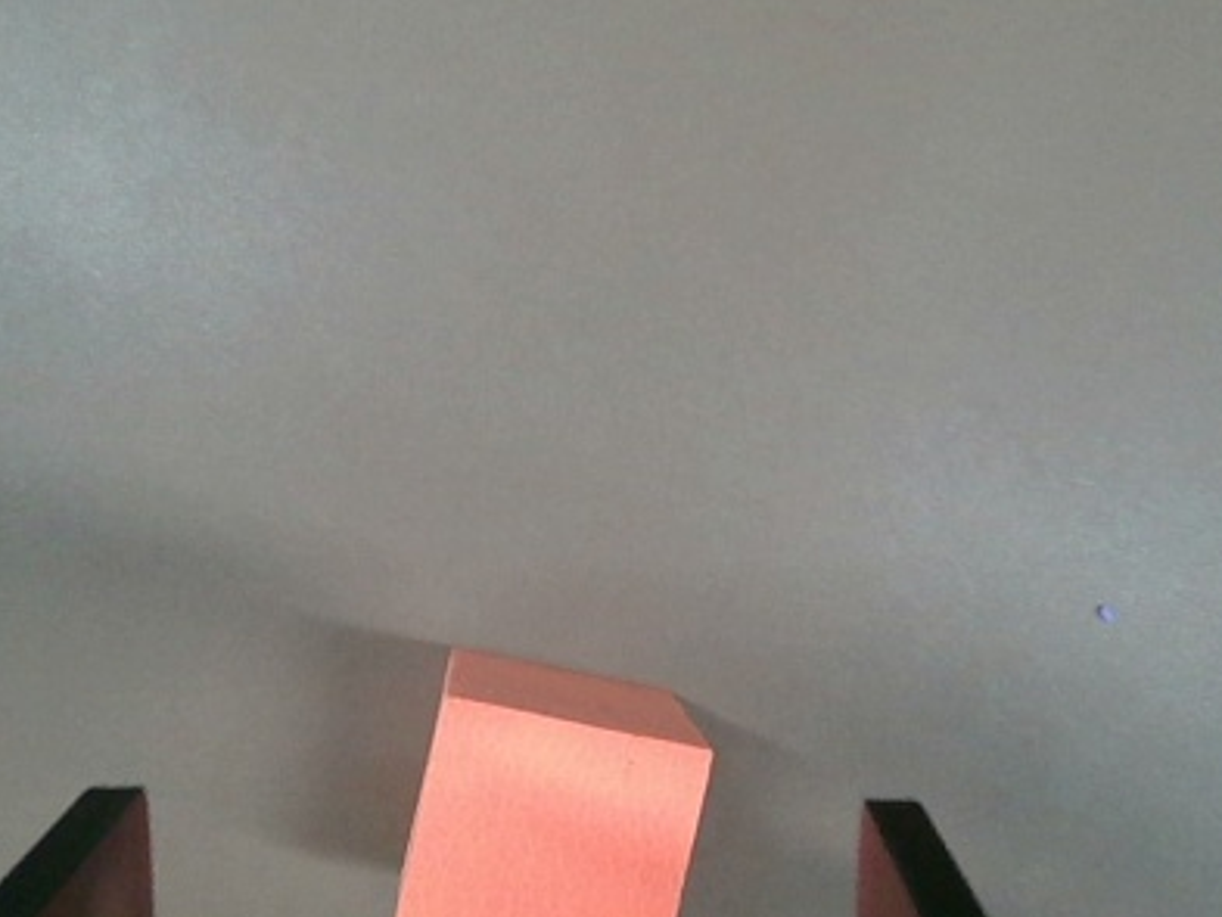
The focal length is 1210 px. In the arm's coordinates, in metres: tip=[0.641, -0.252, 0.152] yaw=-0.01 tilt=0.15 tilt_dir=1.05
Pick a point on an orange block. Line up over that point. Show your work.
Orange block: pixel (567, 778)
Spot straight below the gripper: (502, 715)
Offset right in the image ~ 0.013 m
Offset up in the image ~ -0.014 m
Image right, in the arm's axes = (cos(yaw), sin(yaw)) = (cos(-0.01), sin(-0.01)) = (1.000, -0.010)
Image up, in the arm's axes = (-sin(yaw), cos(yaw)) = (0.010, 1.000)
Move = offset right * image right + offset up * image up = 0.013 * (1.000, -0.010) + (-0.014) * (0.010, 1.000) = (0.013, -0.014) m
Target = tip + move = (0.641, -0.252) + (0.013, -0.014) = (0.654, -0.266) m
Length of the move = sqrt(0.013**2 + (-0.014)**2) = 0.019 m
Lined up to begin with (within 0.02 m)? 0.019 < 0.02, so yes
